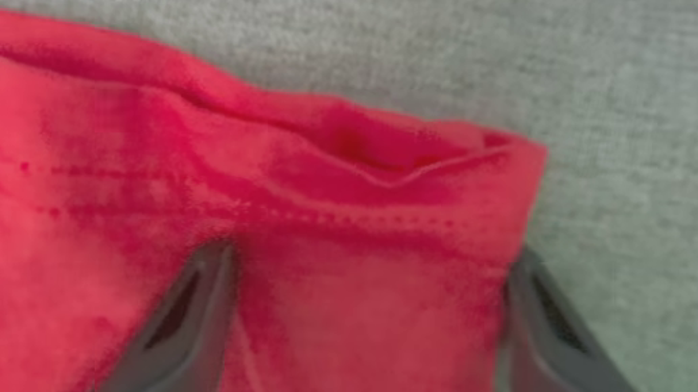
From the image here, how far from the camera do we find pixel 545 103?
0.376 feet

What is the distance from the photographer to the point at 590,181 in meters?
0.113

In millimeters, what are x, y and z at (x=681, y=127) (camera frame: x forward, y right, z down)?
(112, 56, -12)

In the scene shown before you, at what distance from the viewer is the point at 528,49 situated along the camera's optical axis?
115mm

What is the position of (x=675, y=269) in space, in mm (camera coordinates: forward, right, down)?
(110, 55, 12)

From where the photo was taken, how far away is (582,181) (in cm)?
11.3

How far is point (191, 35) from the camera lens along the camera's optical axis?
4.59 inches

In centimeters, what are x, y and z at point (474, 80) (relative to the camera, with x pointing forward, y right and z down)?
(11.6, 2.2, -2.0)

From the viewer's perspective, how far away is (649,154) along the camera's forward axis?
4.41 inches

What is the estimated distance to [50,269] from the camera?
101mm

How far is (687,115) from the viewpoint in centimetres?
11.2

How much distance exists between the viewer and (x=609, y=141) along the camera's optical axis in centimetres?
11.3
